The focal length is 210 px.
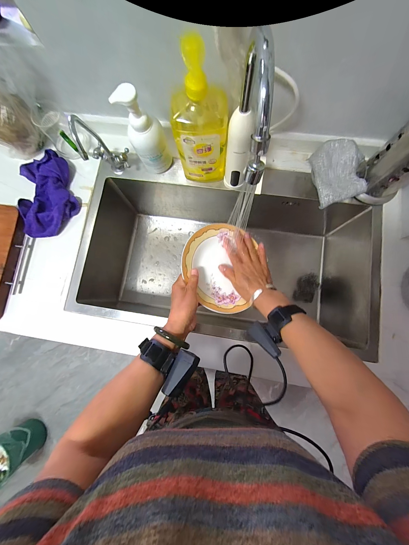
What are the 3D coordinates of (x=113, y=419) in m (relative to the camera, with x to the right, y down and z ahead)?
(-0.123, 0.200, 0.283)

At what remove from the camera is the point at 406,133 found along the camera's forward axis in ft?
1.262

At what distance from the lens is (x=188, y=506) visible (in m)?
0.160

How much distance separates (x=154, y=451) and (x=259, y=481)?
0.098m

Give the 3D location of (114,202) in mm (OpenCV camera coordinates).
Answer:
(-294, -229, 680)

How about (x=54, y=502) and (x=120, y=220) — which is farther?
(x=120, y=220)

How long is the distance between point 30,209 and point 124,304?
0.371 m

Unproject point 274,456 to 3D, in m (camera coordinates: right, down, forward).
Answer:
(0.066, 0.174, 0.197)

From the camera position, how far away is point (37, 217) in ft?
1.726

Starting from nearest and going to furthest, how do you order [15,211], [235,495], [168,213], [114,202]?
[235,495], [15,211], [114,202], [168,213]

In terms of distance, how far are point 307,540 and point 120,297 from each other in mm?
691

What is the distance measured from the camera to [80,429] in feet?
0.883

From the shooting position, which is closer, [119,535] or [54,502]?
[119,535]

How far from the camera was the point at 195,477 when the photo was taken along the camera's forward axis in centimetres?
17.7

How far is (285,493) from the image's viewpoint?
170 millimetres

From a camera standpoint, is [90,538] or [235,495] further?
[235,495]

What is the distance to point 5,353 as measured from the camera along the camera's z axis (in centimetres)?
131.6

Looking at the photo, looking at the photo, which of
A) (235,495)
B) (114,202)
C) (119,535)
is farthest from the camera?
(114,202)

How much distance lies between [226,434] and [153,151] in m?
0.550

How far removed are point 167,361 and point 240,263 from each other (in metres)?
0.241

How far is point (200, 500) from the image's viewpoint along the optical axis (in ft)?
0.542

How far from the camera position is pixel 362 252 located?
1.781 ft

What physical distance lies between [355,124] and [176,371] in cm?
70.5
